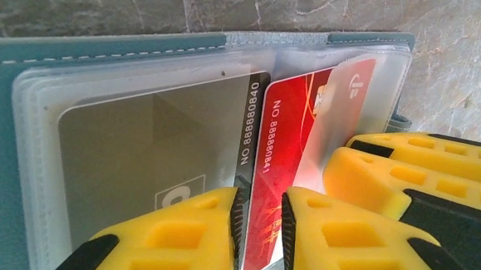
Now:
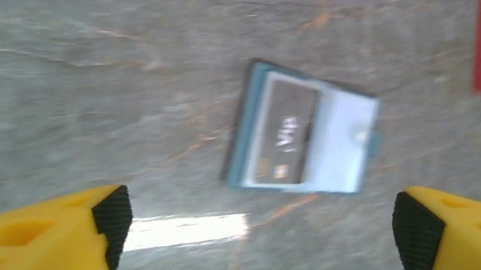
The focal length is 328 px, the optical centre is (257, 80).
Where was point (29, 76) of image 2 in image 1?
out of view
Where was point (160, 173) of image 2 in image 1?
out of view
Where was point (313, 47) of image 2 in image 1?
out of view
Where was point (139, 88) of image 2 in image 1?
out of view
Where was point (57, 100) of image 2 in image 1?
out of view
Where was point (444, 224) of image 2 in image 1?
on the gripper
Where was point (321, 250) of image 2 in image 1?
out of view
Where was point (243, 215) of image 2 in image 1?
out of view
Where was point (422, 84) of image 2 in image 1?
out of view
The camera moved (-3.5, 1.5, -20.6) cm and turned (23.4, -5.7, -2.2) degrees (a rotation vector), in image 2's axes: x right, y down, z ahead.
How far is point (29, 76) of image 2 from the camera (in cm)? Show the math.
In image 1: out of view, so can't triangulate
Depth by eye ≈ 19.5 cm
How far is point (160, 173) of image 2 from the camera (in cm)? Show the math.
In image 1: out of view, so can't triangulate
Depth by eye ≈ 23.8 cm
